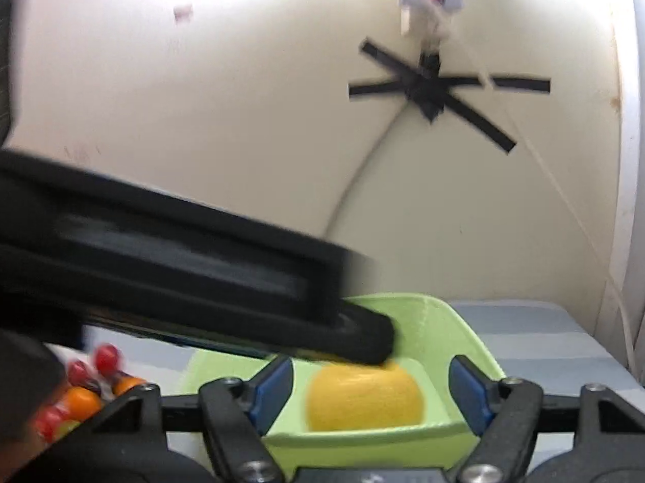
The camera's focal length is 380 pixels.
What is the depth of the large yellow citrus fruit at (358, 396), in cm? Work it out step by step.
Real size ≈ 5.9 cm
Opposite edges: (306, 398), (421, 394)
Size in the image = sqrt((421 - 306)^2 + (398 - 394)^2) = 115 px
Distance from the camera = focal length * real size / size in the image = 380 * 5.9 / 115 = 19.5 cm
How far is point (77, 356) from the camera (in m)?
0.287
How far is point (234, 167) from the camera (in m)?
0.436
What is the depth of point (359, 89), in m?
0.397
